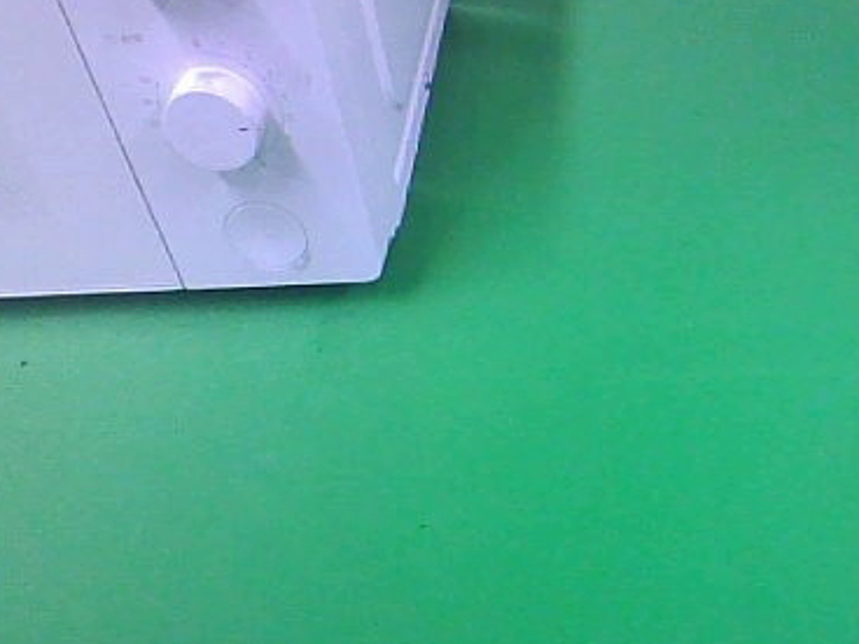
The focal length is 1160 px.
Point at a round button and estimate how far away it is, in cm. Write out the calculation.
Pixel: (215, 117)
Opposite edges: (198, 166), (230, 71)
Size in pixels = sqrt((230 - 198)^2 + (166 - 71)^2) = 100 px
Actual size: about 3.8 cm
Depth = focal length * actual size / size in pixels = 1160 * 3.8 / 100 = 44.1 cm
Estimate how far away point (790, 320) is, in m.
0.51
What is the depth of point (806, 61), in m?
0.64
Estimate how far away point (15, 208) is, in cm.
49.5
